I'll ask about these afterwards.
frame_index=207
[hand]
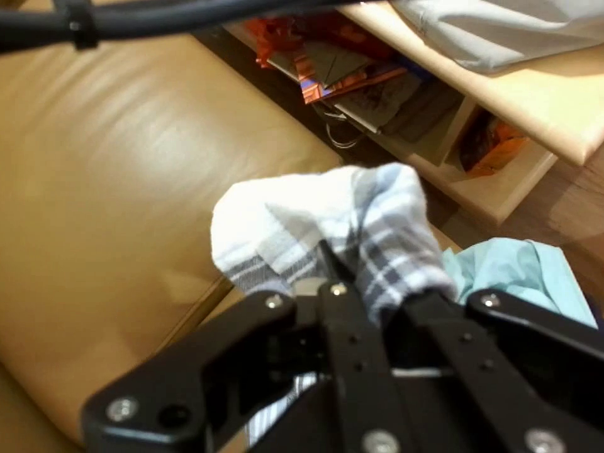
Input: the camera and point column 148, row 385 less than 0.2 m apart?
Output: Yep
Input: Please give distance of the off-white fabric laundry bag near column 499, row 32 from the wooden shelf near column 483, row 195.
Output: 0.367 m
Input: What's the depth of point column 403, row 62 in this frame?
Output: 0.907 m
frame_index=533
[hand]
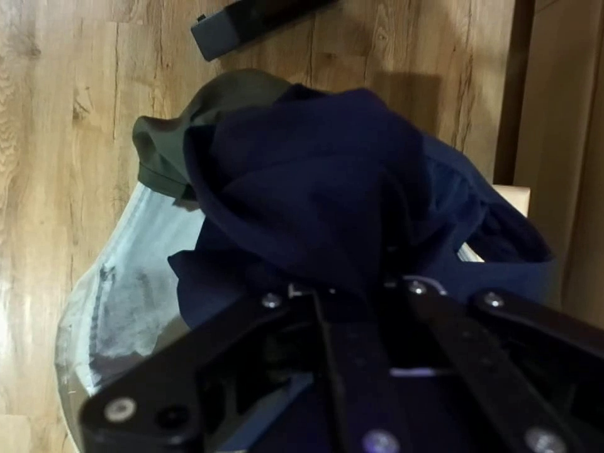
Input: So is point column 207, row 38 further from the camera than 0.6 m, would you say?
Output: Yep
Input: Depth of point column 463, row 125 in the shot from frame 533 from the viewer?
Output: 1.096 m
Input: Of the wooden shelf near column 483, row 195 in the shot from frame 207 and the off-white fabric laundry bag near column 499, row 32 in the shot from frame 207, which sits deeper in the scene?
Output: The wooden shelf
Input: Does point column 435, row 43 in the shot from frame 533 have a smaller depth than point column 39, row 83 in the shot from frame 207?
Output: Nope
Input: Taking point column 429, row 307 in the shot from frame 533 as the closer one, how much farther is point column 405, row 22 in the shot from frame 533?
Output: 0.945 m
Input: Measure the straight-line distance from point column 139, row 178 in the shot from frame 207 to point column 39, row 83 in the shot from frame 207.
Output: 0.257 m
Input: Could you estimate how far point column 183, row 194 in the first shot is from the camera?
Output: 0.622 m
